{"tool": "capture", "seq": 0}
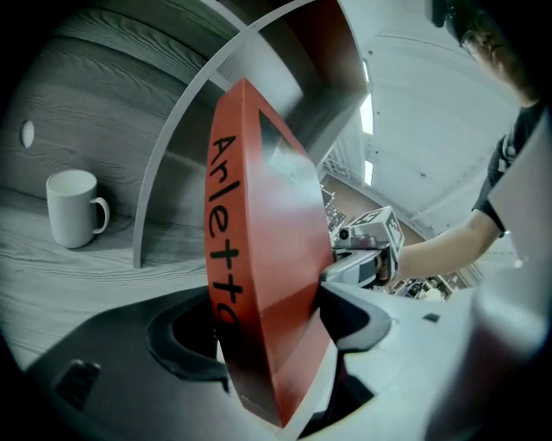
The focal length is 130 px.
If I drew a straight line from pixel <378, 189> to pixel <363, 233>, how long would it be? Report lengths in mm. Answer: 5129
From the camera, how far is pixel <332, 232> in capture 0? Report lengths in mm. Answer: 2103
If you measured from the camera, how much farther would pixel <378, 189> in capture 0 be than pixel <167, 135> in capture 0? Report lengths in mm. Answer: 3687
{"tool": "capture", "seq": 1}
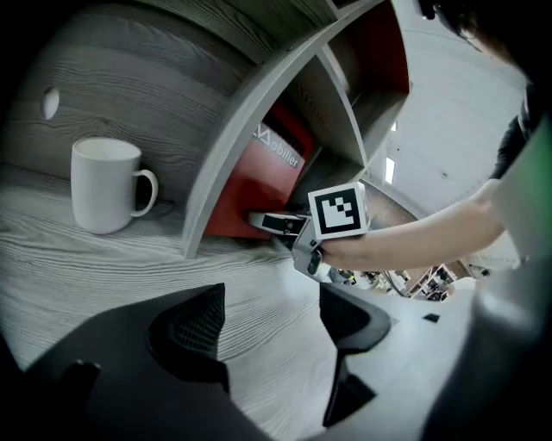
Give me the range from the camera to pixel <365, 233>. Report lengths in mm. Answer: 162
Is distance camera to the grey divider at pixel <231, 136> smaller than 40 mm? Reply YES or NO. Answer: NO
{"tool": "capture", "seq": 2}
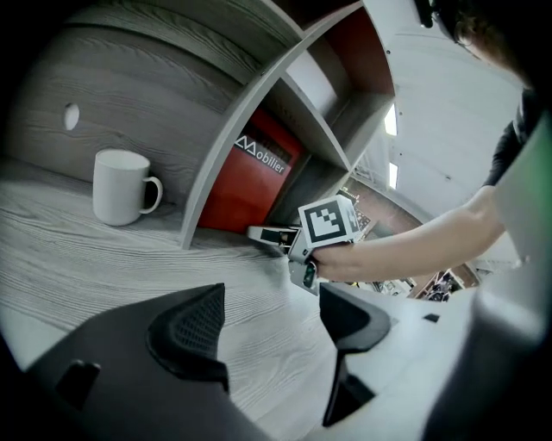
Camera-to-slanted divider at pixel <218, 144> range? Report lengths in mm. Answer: 141
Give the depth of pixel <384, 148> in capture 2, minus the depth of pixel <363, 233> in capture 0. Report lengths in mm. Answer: 2079
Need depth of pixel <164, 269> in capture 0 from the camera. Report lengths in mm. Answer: 175
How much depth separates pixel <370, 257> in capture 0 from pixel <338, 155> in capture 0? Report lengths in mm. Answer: 3669
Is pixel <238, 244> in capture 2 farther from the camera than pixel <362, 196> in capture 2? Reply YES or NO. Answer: NO
